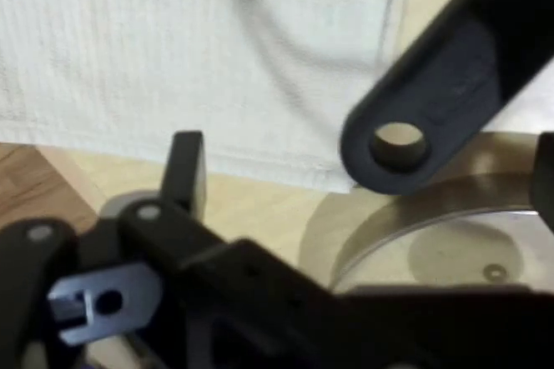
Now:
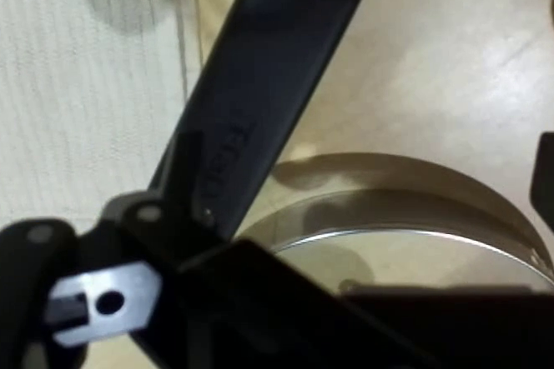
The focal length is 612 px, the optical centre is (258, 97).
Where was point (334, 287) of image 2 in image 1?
[479, 270]
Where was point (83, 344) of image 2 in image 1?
on the gripper
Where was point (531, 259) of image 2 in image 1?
out of view
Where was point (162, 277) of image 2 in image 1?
on the gripper
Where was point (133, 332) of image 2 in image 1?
on the gripper
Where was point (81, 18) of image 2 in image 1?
out of view
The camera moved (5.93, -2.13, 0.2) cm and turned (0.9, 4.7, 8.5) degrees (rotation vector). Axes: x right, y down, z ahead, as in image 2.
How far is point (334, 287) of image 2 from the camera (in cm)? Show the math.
In image 1: (479, 270)
Lens distortion: small
Without the rotation = (479, 270) rotated by (-0.9, -4.7, -8.5) degrees = (448, 245)
Shift in x = 448 - 334 = 114 px
Pixels from centre = 448 - 258 = 190 px
Depth = (focal length × move right - pixels from centre × move ahead) / shift = (612 × 5.93 - 190 × 0.2) / 114 = (3629.16 - 38) / 114 = 3591.16 / 114 = 31.5 cm
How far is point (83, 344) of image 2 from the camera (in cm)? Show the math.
In image 1: it moves with the camera, so can't triangulate
Depth by eye ≈ 11.4 cm
